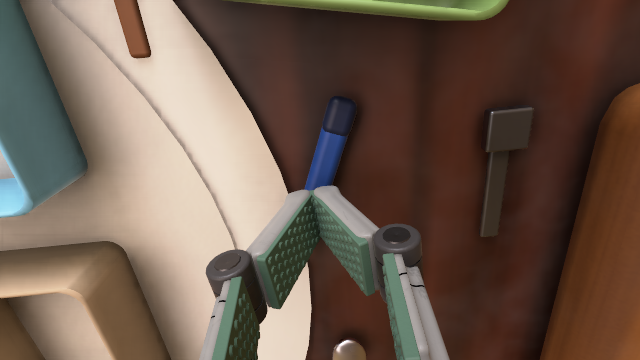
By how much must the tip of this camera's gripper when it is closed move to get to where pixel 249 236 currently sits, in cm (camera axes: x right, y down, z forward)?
(-4.0, 1.5, 4.2)

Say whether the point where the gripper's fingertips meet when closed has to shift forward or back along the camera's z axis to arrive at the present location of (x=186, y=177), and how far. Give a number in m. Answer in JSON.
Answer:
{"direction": "forward", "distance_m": 0.023}

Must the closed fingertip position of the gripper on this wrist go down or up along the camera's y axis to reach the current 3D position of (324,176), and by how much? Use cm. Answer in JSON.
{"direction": "up", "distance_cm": 2.0}

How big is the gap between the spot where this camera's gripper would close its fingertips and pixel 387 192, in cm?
5.5

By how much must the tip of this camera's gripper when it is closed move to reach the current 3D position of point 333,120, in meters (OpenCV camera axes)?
(0.008, -0.047, 0.006)

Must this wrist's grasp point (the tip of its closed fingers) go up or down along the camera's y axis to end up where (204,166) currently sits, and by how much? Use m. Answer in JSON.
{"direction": "up", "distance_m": 0.025}

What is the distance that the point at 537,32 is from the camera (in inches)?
6.25

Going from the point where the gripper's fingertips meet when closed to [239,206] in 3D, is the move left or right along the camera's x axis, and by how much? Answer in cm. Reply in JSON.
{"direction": "left", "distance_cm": 4.4}

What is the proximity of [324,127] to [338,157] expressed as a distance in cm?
1.7

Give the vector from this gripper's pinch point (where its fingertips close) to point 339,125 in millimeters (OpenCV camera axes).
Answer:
(11, -45, 7)

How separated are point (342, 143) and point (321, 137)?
0.036ft

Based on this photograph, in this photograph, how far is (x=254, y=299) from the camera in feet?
0.390

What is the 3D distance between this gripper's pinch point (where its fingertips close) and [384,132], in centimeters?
5.9

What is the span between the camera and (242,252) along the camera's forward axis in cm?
12.1

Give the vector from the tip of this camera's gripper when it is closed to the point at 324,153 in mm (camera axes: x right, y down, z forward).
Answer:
(4, -32, 15)

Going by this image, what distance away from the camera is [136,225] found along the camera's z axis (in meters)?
0.192

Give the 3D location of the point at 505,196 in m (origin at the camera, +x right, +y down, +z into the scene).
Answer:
(0.107, 0.009, 0.196)

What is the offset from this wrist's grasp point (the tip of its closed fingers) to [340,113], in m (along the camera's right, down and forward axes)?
(0.011, -0.050, 0.005)

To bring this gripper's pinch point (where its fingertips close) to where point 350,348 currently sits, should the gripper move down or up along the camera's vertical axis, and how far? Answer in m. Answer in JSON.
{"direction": "down", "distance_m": 0.094}

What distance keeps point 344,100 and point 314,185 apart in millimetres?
47
